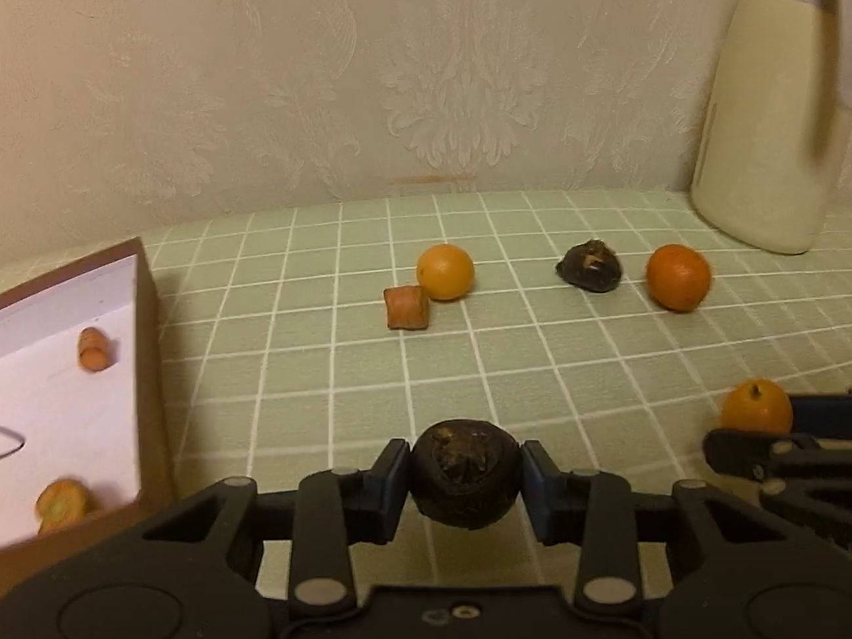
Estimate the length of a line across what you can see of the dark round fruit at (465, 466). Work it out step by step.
True span ≈ 3.2 cm
Edge pixels: (465, 419), (465, 528)
Span in pixels = 528 − 419 = 109 px
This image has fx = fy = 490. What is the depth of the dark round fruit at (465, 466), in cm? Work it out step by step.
Depth = focal length × true span / span in pixels = 490 × 3.2 / 109 = 14.4 cm
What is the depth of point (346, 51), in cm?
33.2
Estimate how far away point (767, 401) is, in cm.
16.4
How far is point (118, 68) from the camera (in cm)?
28.4
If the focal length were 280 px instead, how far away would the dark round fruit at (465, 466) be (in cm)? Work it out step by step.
Depth = focal length × true span / span in pixels = 280 × 3.2 / 109 = 8.2 cm
